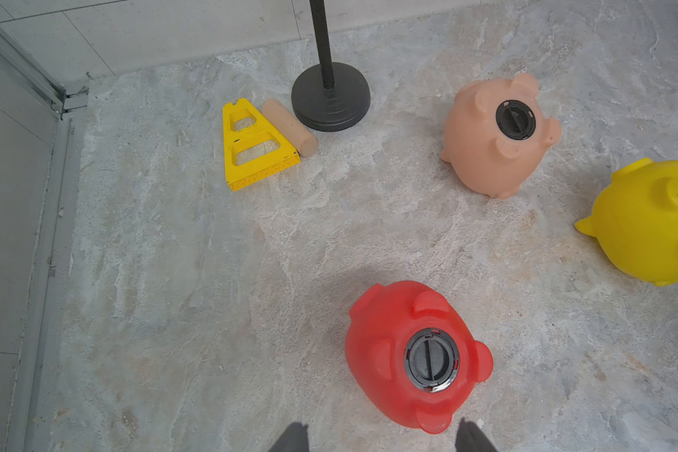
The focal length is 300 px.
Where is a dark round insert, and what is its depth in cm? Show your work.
Location: (515, 117)
Edge pixels: (496, 120), (535, 120)
Apparent size = 535 - 496 = 39 px
True size ≈ 4.0 cm
Depth = focal length × true size / apparent size = 300 × 4.0 / 39 = 30.8 cm
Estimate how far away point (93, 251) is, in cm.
35.6
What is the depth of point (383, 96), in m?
0.439
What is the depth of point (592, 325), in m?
0.326
